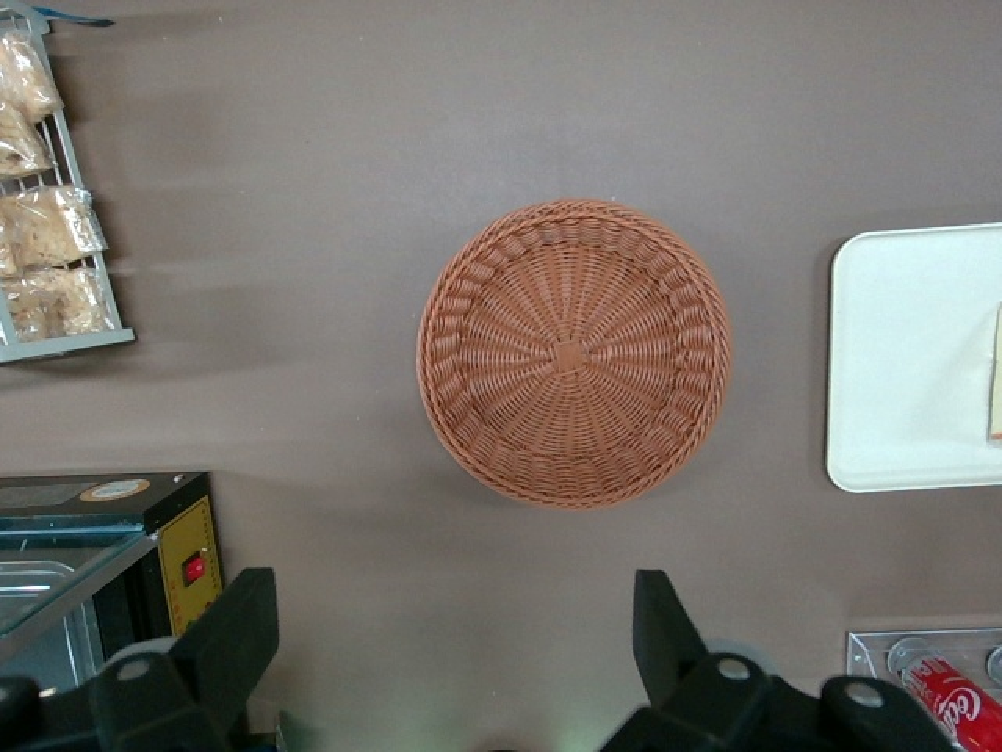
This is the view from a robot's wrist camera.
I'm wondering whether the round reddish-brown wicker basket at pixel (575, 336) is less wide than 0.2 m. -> no
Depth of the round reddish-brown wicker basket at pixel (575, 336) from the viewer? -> 60.3 cm
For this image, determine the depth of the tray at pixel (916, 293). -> 59.5 cm
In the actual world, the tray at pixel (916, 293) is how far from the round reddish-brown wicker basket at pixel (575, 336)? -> 33.9 cm
